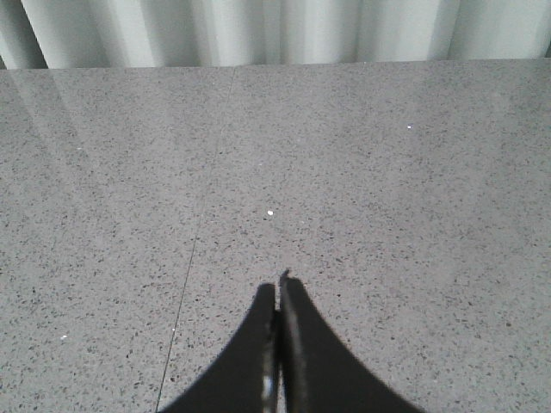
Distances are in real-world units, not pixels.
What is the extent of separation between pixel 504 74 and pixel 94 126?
0.531 m

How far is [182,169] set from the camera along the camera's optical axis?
442 mm

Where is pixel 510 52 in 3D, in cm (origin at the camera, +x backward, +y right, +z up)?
(-60.9, 33.8, 20.6)

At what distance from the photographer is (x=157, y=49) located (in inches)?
23.25

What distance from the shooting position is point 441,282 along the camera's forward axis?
32.8 cm

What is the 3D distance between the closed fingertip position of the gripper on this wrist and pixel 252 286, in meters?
0.218

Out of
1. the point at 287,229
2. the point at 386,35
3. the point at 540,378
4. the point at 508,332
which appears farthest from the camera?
the point at 386,35

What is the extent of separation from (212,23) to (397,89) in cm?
26.5

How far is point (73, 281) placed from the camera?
341mm

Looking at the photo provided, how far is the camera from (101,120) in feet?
1.699

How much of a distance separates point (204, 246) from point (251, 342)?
28.6cm

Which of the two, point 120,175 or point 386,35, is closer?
point 120,175

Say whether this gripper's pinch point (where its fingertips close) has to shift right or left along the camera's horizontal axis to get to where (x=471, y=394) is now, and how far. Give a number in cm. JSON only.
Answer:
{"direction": "right", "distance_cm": 12.1}

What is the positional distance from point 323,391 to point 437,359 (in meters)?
0.253

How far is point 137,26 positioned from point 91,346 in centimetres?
42.9

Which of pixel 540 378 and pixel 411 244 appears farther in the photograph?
pixel 411 244

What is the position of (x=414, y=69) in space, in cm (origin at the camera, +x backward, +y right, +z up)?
(-59.0, 19.6, 17.6)

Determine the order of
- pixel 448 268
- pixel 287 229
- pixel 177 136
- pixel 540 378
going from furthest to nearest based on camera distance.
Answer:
pixel 177 136 > pixel 287 229 > pixel 448 268 > pixel 540 378

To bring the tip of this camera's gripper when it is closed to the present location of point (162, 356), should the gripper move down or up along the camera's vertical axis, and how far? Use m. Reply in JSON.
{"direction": "down", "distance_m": 0.077}

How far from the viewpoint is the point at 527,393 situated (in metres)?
0.266

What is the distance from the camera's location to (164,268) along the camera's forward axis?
34.7 cm

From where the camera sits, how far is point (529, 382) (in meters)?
0.271

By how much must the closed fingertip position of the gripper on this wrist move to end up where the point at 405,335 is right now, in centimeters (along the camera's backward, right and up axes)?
(-18.0, 9.0, -6.5)

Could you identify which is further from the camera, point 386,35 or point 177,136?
point 386,35

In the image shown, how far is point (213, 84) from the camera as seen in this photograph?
57.7 centimetres

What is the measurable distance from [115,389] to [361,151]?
12.45 inches

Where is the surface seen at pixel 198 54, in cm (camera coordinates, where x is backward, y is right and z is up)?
(-62.8, -10.9, 20.9)
